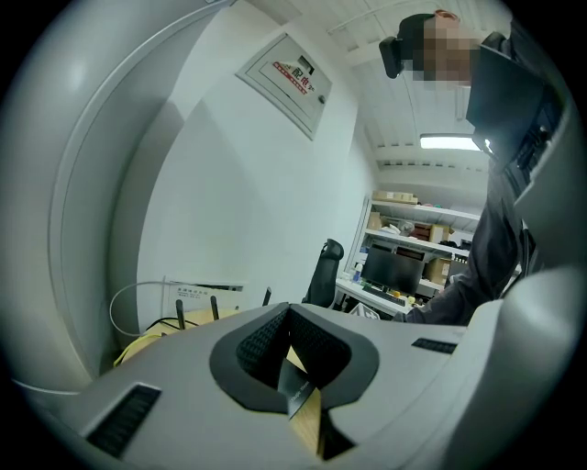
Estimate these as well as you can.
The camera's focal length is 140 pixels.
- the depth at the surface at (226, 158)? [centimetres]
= 41.9
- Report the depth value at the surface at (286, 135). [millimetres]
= 553
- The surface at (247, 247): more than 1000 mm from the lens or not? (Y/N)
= N.
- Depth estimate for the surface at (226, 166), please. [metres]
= 0.426
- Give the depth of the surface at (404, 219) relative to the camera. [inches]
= 67.6
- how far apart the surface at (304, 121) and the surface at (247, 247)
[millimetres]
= 673
